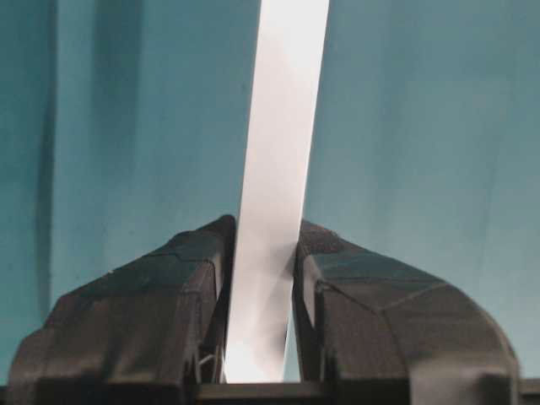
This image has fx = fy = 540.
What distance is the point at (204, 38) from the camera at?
Maybe 39 cm.
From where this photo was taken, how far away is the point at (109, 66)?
Approximately 40 cm.
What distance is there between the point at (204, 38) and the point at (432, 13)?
Around 17 cm.
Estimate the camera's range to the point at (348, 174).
That's 41 cm.
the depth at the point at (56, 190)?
Maybe 41 cm.
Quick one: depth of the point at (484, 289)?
Its depth is about 43 cm.
